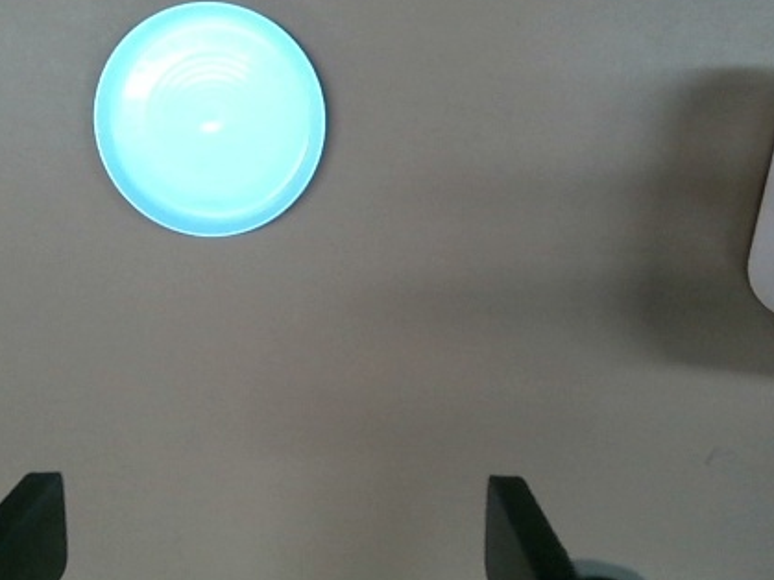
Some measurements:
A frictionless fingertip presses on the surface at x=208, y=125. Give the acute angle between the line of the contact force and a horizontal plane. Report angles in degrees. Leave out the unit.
89
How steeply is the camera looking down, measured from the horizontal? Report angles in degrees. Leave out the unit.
75
